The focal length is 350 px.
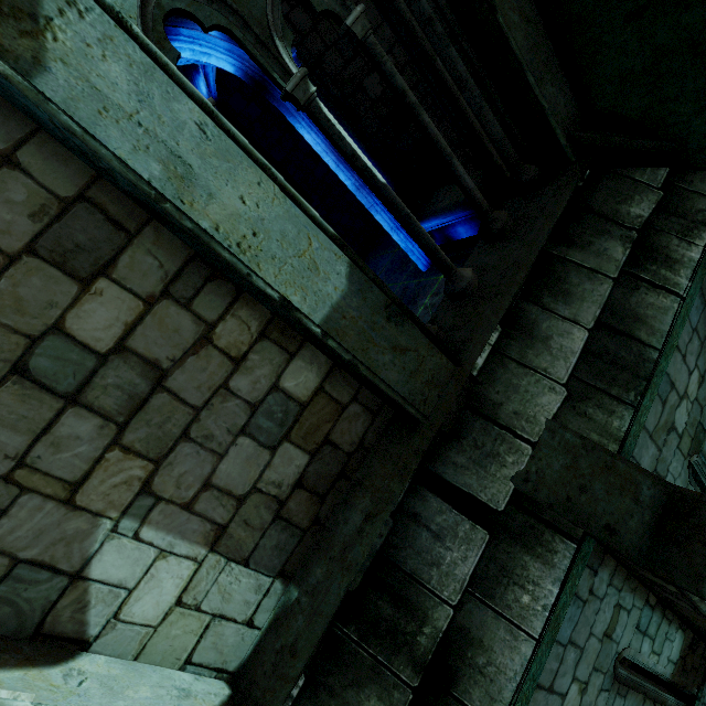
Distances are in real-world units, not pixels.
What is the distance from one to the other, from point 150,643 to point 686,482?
231 inches

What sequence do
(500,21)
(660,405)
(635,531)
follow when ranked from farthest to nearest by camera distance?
(660,405) > (500,21) > (635,531)

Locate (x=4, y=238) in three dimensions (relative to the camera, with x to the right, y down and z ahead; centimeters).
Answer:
(-192, -63, 195)

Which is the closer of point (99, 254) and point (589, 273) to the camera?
point (99, 254)

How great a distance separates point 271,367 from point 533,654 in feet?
9.68

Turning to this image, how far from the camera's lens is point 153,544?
2.44 metres

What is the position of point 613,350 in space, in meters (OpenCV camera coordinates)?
(2.41, -0.03, 3.26)

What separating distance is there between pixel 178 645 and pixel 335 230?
29.1 feet

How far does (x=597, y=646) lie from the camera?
11.7 feet

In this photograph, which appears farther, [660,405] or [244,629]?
[660,405]

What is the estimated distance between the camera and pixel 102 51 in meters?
1.76

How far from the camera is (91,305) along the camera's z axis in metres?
2.16

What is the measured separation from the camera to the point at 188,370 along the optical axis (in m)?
2.46

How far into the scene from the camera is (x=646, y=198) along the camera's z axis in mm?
3732

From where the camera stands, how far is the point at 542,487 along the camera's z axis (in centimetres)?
293

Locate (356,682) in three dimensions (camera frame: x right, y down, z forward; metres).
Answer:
(0.03, 2.44, 2.61)

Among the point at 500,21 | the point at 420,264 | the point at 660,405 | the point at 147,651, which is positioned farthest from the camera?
the point at 420,264

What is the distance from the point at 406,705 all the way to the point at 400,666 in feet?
0.75

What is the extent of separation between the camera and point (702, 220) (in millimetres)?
3609

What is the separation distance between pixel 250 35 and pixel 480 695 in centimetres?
498

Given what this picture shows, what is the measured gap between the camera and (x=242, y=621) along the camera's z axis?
9.17 ft

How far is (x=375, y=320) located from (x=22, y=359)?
218 centimetres

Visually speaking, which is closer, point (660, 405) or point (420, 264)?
point (660, 405)
